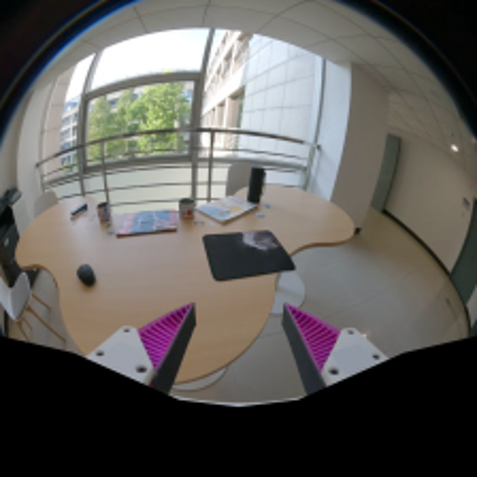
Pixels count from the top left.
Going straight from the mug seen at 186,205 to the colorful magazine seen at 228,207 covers 0.25 metres.
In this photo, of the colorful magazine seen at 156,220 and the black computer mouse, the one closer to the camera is the black computer mouse.
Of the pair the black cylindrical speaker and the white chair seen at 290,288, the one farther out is the white chair.
